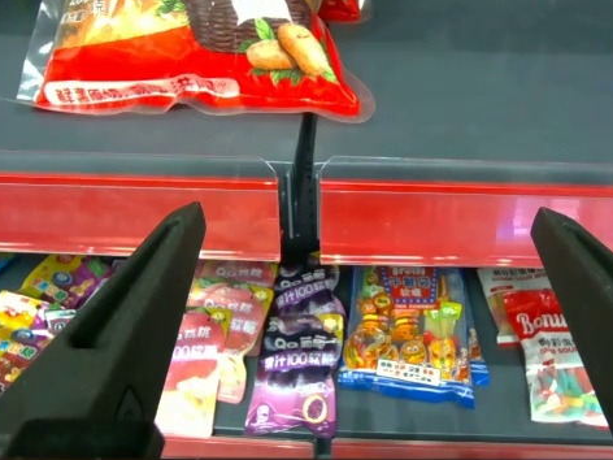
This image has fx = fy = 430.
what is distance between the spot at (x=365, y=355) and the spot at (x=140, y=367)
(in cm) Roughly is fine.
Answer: 52cm
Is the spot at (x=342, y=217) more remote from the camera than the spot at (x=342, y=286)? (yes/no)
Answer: no
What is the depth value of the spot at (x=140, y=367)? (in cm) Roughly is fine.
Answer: 9cm
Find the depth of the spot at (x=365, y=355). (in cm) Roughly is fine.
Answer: 57cm
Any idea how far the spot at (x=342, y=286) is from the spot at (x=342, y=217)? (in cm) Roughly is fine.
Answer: 44cm
